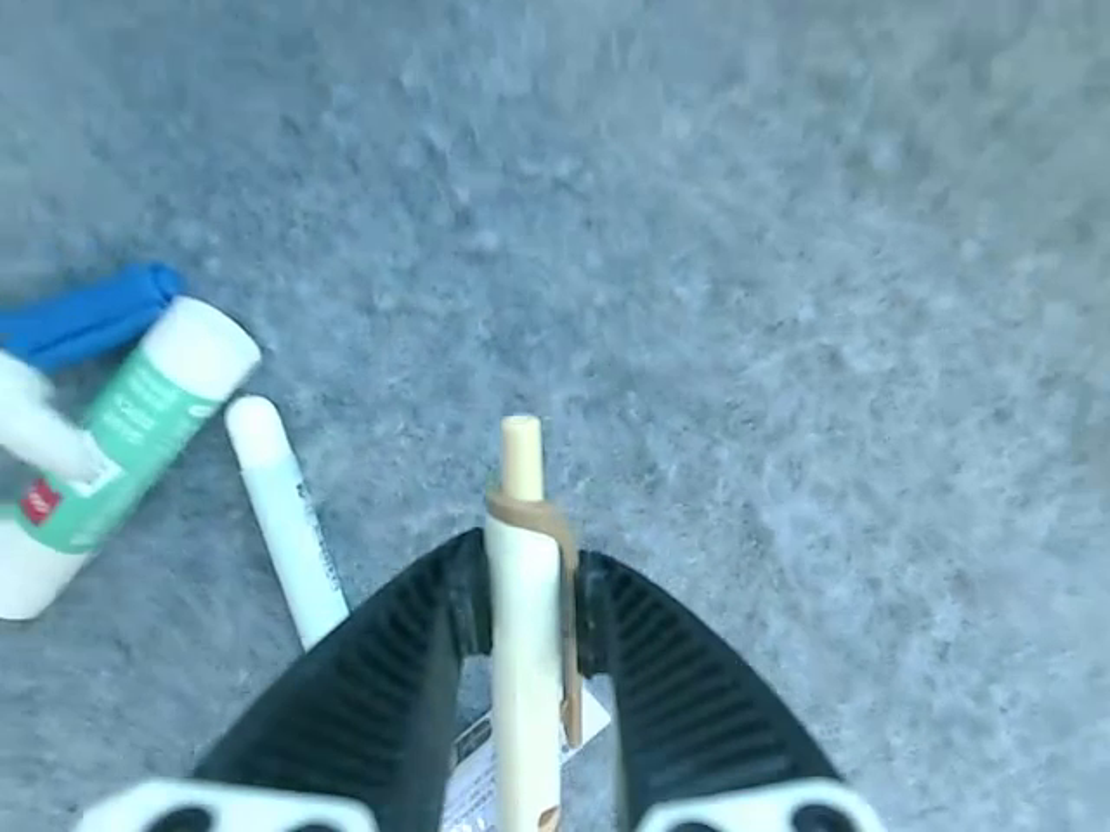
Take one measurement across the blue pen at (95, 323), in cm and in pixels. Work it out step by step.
True size ≈ 1.3 cm
Opposite edges: (83, 289), (105, 351)
Size in the image = √((105 − 83)² + (351 − 289)²) = 66 px
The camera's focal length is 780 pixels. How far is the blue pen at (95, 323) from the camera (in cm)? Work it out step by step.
Depth = focal length × true size / size in the image = 780 × 1.3 / 66 = 15.4 cm
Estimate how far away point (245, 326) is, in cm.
17.6
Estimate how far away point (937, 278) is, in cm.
17.6
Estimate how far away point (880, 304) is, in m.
0.177
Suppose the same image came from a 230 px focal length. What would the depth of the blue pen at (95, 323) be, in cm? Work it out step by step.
Depth = focal length × true size / size in the image = 230 × 1.3 / 66 = 4.5 cm
